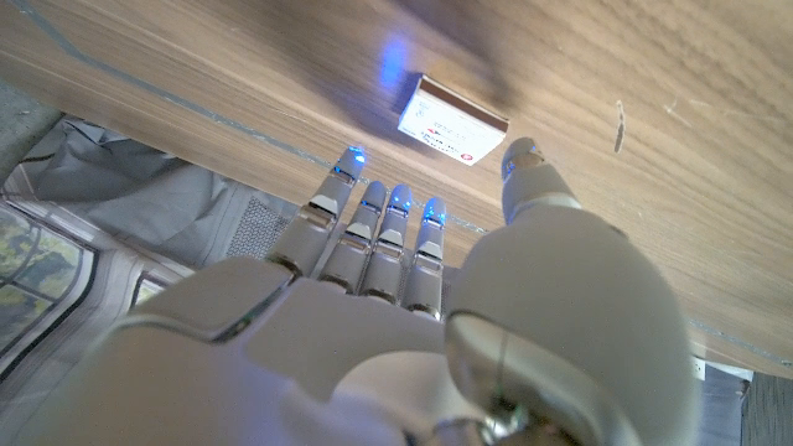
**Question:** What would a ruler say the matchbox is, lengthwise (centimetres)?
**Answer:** 5.4cm

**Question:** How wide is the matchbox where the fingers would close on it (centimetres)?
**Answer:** 3.3cm

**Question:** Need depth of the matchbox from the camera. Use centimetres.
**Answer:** 14.9cm

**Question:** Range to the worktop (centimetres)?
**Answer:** 17.1cm

